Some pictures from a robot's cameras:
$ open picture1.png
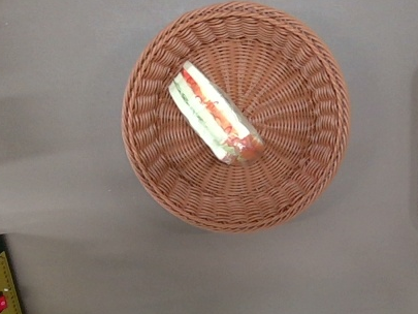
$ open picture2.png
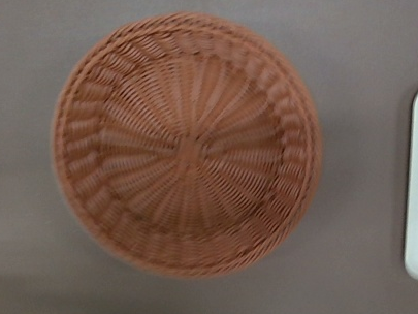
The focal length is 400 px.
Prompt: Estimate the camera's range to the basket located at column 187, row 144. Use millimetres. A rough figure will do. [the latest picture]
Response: That's 482 millimeters.

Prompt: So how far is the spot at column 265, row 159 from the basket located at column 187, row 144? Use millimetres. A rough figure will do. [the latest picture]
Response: Close to 95 millimeters.

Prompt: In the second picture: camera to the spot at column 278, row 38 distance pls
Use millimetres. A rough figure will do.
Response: 462 millimeters from the camera.

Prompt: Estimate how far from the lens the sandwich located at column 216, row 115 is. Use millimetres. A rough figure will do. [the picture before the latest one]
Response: I'd estimate 468 millimeters.

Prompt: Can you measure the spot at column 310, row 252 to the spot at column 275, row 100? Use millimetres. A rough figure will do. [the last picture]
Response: Just about 211 millimeters.

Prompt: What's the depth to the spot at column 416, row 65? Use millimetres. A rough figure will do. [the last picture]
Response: Somewhere near 461 millimeters.

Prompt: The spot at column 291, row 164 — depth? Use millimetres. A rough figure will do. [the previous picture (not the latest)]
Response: About 567 millimeters.

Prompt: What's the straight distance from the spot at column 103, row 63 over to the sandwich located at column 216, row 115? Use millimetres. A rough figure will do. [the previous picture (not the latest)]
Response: Somewhere around 193 millimeters.

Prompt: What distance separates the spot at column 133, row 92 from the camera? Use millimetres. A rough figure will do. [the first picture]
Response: Looks like 513 millimeters.

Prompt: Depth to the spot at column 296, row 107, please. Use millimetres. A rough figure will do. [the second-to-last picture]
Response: 552 millimeters, roughly.

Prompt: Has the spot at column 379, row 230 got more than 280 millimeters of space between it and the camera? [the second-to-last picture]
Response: yes

